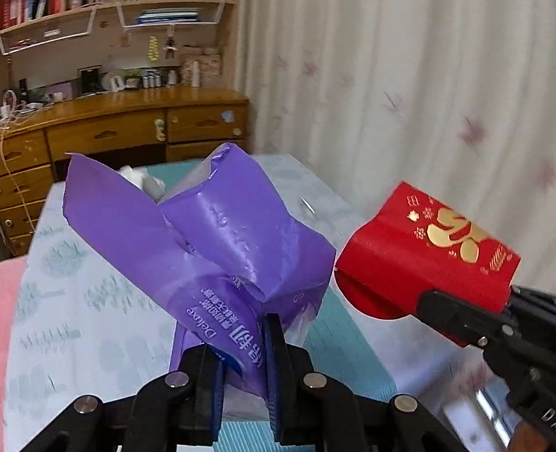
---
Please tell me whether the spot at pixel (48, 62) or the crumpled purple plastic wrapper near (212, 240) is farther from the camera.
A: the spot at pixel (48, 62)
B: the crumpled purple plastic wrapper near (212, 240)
A: the spot at pixel (48, 62)
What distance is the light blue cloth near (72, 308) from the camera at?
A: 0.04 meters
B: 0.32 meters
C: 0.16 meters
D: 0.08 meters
B: 0.32 meters
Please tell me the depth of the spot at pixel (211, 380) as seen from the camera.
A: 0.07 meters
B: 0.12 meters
A: 0.07 meters
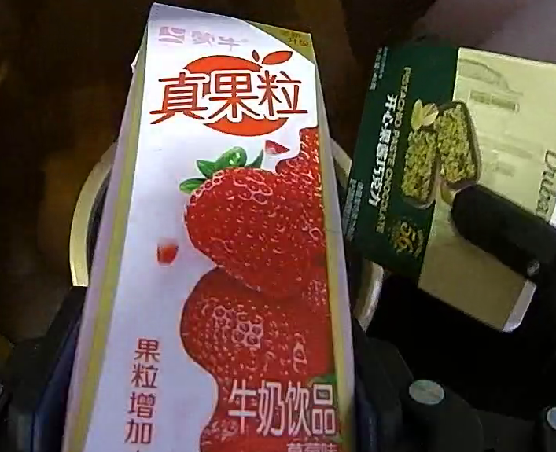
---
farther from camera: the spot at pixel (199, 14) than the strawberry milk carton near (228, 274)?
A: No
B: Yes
B: Yes
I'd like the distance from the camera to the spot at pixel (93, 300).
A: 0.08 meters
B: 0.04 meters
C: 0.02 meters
A: 0.08 meters
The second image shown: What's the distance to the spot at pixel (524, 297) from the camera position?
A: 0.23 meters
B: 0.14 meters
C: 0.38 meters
B: 0.14 meters
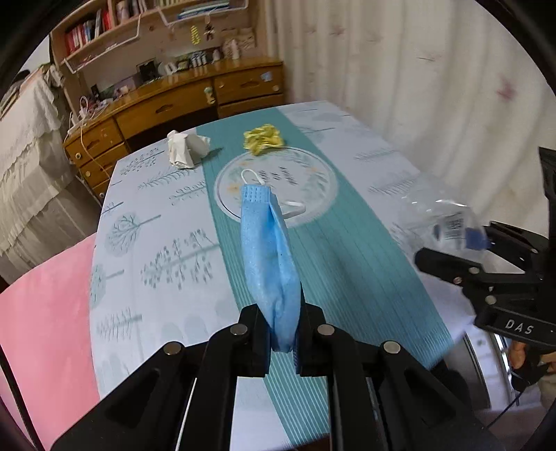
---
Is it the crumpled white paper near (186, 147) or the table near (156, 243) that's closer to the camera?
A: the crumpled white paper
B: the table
B: the table
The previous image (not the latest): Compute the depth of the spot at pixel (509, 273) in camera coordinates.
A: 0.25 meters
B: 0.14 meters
B: 0.14 meters
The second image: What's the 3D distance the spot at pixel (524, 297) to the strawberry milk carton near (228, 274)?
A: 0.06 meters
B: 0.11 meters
B: 0.11 meters
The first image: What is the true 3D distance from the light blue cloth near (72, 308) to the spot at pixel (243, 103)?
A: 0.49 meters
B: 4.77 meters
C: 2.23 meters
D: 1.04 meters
D: 1.04 meters
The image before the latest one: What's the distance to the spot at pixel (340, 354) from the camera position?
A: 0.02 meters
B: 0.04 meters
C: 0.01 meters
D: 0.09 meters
D: 0.09 meters
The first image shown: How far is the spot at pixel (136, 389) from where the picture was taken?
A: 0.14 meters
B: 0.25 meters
B: 0.25 meters
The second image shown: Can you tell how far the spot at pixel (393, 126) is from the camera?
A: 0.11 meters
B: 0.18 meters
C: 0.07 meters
B: 0.18 meters
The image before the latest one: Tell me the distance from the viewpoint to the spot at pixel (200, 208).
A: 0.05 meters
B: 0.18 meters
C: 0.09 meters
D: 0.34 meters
C: 0.09 meters
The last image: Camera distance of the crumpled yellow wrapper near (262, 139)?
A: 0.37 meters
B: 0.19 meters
A: 0.37 meters
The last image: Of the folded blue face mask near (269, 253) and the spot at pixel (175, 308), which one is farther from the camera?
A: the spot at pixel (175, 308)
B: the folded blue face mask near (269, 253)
A: the spot at pixel (175, 308)
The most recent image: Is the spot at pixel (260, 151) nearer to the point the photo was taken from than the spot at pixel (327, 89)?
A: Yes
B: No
A: Yes
